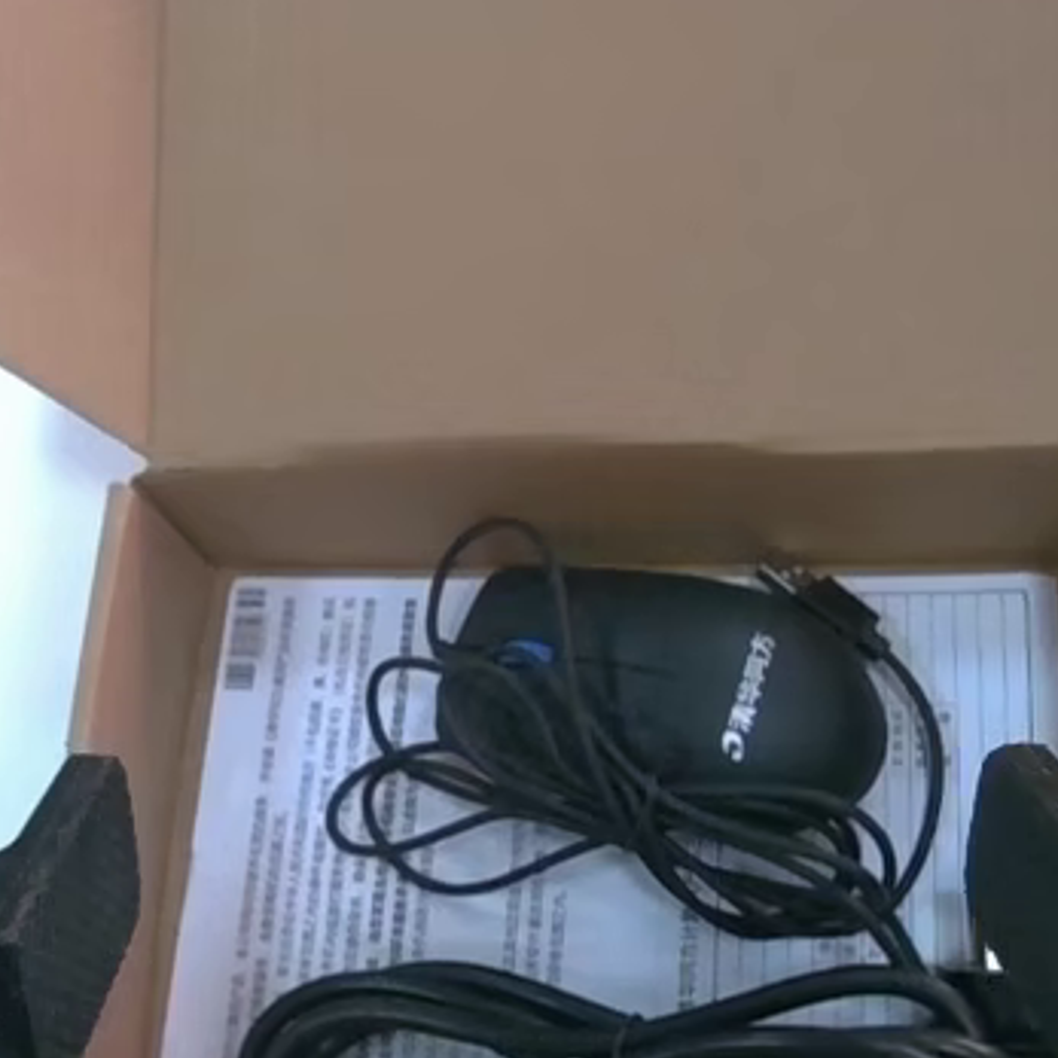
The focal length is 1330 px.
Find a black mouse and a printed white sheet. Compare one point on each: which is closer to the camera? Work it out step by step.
Black mouse: pixel (660, 684), depth ≈ 29.1 cm
Printed white sheet: pixel (291, 879), depth ≈ 33.0 cm
Compare the depths: 29.1 < 33.0
Closer to the camera: black mouse
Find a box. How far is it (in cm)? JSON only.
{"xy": [641, 275], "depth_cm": 29.1}
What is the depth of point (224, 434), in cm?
31.4
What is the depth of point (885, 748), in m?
0.290
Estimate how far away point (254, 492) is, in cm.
32.1
